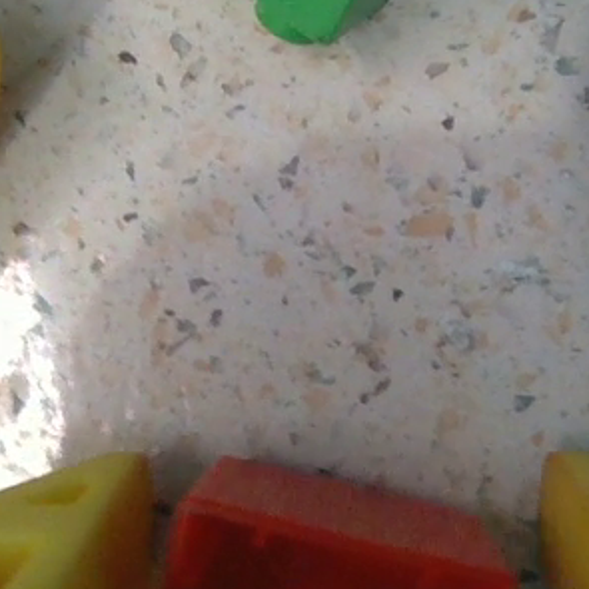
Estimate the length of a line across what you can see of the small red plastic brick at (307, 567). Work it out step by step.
Physical size ≈ 3.3 cm
Endpoints: (168, 567), (506, 567)
Apparent size = 506 − 168 = 338 px
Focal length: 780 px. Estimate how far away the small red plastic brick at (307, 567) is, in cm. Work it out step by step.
Depth = focal length × physical size ÷ apparent size = 780 × 3.3 ÷ 338 = 7.6 cm
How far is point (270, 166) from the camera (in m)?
0.099
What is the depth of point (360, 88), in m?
0.100
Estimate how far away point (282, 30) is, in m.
0.095
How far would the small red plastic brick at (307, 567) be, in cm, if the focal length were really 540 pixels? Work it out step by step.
Depth = focal length × physical size ÷ apparent size = 540 × 3.3 ÷ 338 = 5.3 cm
